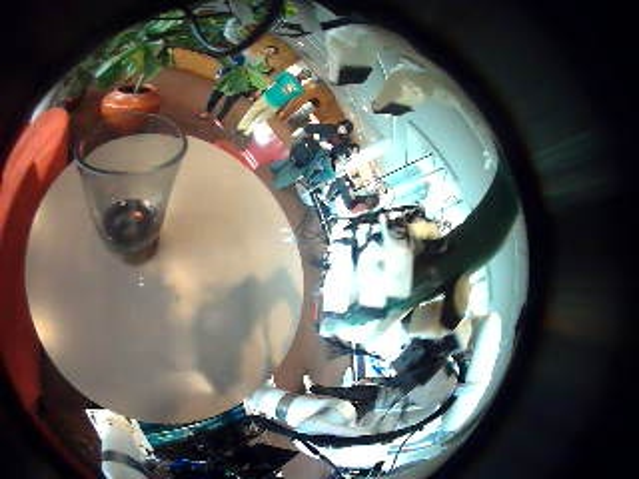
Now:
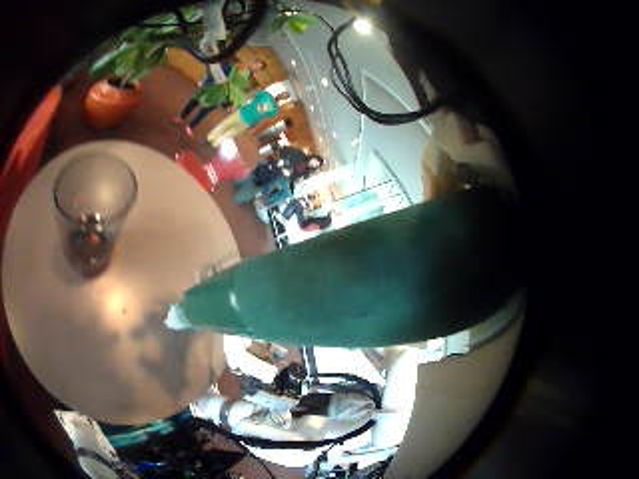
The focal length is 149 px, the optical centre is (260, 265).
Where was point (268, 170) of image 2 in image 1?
[306, 150]
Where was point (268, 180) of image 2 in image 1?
[308, 161]
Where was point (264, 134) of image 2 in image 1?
[294, 117]
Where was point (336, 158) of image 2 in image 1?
[372, 133]
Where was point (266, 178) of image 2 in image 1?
[305, 159]
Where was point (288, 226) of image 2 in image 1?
[334, 208]
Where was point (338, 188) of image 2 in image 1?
[379, 165]
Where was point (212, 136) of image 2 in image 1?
[242, 126]
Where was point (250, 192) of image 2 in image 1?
[290, 175]
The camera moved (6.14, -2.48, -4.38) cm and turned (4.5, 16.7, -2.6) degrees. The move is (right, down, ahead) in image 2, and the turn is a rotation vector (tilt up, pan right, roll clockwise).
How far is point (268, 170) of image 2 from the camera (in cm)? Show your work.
In image 1: (306, 150)
Lens distortion: too large to triangulate
Estimated depth: about 234.9 cm
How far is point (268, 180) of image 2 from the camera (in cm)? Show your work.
In image 1: (308, 161)
Lens distortion: too large to triangulate
Estimated depth: about 242.6 cm
